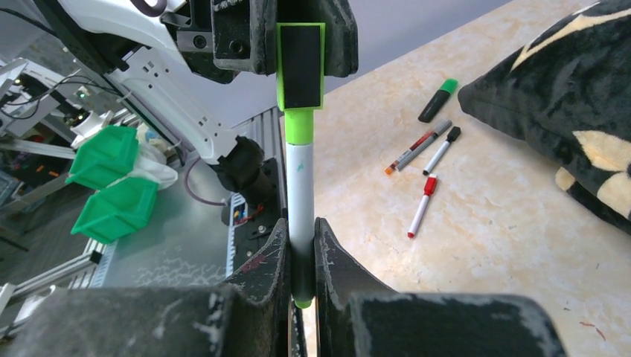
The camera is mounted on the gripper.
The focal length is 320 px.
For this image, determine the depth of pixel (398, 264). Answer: That's 453 millimetres.
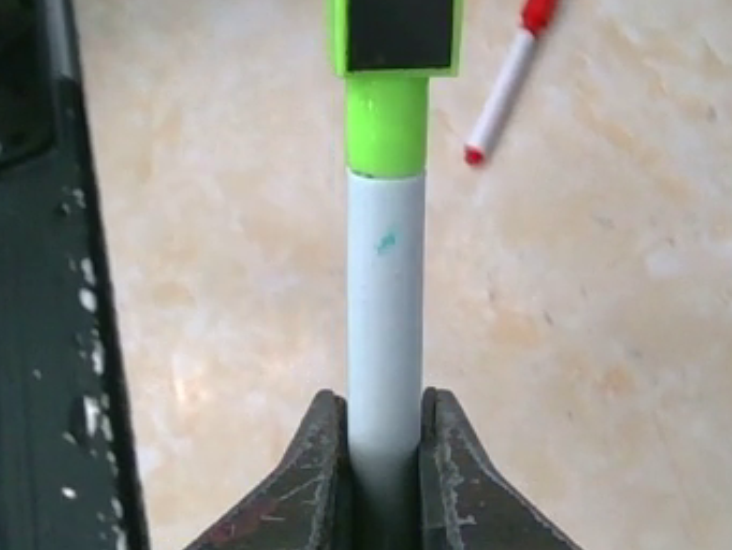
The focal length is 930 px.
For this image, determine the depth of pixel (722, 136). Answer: That's 396 millimetres.
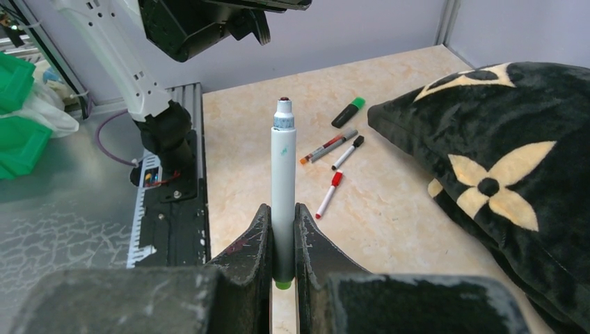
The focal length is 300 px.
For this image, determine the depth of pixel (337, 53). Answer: That's 877 millimetres.
